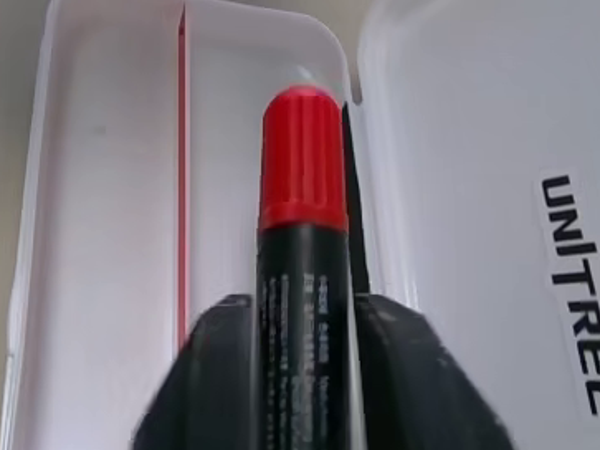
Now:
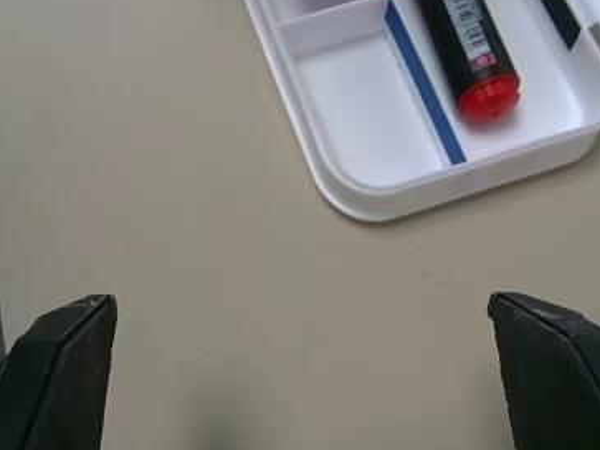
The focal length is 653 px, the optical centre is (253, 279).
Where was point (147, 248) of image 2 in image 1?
out of view
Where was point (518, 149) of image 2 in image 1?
out of view
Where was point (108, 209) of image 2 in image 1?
out of view
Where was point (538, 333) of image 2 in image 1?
on the gripper
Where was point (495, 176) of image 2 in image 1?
out of view
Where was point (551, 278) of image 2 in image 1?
out of view
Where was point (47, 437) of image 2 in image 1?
on the gripper
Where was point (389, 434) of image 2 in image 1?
out of view
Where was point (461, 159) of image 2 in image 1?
out of view
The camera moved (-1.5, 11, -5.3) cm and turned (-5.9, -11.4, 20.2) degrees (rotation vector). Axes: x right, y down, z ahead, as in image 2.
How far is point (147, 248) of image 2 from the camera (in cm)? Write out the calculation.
Match in image 1: out of view, so can't triangulate
Estimated depth ≈ 18.5 cm
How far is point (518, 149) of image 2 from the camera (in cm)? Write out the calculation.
Match in image 1: out of view, so can't triangulate
Estimated depth ≈ 17.0 cm
